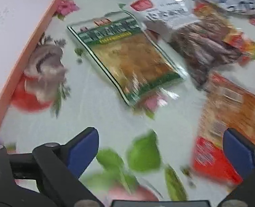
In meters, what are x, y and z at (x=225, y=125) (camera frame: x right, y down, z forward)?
(0.122, 0.030, 0.299)

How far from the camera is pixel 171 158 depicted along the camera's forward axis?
0.259 meters

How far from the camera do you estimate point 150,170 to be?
0.804 ft

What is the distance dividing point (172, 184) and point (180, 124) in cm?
7.7

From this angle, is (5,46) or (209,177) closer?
(209,177)

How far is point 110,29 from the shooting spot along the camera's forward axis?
33.8cm

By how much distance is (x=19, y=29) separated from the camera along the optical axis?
30.1 cm

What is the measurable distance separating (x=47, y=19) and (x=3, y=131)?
15.8 centimetres

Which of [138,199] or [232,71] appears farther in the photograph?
[232,71]

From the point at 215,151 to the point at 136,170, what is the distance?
97 mm

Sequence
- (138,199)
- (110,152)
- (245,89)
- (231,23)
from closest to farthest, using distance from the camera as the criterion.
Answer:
1. (138,199)
2. (110,152)
3. (245,89)
4. (231,23)

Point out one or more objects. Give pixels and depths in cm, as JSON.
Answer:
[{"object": "snack packets", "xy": [231, 118], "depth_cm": 30.8}]

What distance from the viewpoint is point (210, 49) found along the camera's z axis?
336 millimetres

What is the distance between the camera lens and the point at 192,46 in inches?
13.04

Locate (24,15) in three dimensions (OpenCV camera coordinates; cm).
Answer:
(-15.0, -11.9, 31.7)

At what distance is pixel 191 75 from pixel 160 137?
11.3cm

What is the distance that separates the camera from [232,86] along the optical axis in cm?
34.5

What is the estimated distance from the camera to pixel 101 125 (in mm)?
262
